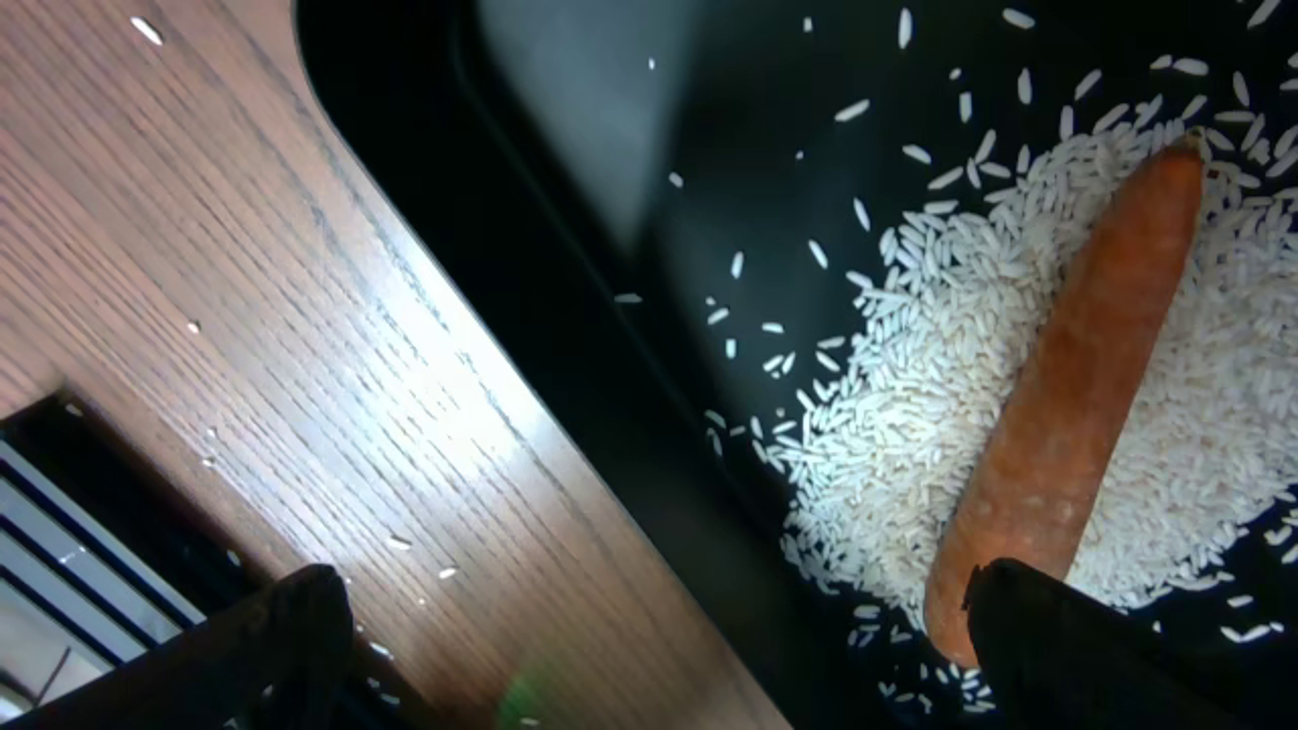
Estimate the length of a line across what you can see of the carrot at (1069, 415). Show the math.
Real size ≈ 12.7 cm
Endpoints: (955, 659), (1196, 149)
Size in the image = √((1196 − 955)² + (659 − 149)²) = 564 px
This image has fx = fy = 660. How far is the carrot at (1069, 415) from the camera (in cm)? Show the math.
Distance = focal length × real size / size in the image = 660 × 12.7 / 564 = 14.9 cm
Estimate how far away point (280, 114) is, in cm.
15.3
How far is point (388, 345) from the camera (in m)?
0.18
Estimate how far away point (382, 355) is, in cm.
17.9
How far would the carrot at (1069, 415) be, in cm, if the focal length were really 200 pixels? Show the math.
Distance = focal length × real size / size in the image = 200 × 12.7 / 564 = 4.5 cm
